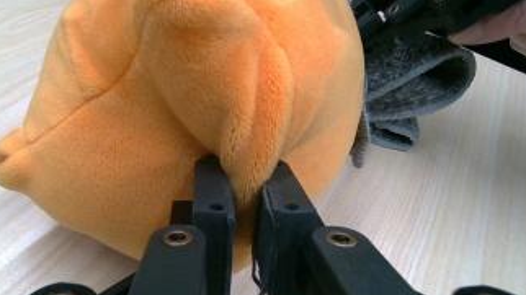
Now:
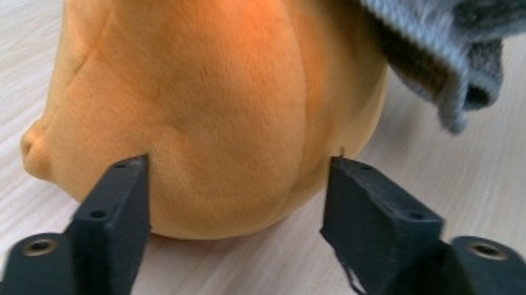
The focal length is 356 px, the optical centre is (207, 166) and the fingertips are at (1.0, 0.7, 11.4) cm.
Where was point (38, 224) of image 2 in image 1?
out of view
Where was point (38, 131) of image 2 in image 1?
[19, 143]
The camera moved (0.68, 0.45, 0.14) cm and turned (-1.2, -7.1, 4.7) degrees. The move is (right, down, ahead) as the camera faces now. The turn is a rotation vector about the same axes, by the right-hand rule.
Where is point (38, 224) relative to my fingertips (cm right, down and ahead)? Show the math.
Match in image 1: out of view, so can't triangulate
Depth ≈ 16.0 cm
Right of the camera = (x - centre x) * depth / focal length = (38 - 207) * 16.0 / 356 = -7.6 cm
Down from the camera = (y - centre y) * depth / focal length = (224 - 166) * 16.0 / 356 = 2.6 cm
From the fingertips = (right, down, depth) - fingertips = (-7.6, 2.6, 16.0) - (1.0, 0.7, 11.4) = (-8.6, 1.9, 4.6) cm
Between the fingers? no
